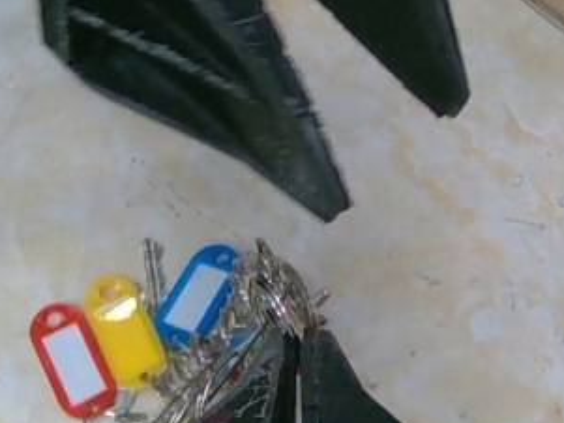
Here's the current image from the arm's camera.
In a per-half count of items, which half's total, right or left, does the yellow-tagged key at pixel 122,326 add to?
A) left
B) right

A) left

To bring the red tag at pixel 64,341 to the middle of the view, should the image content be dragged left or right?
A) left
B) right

B) right

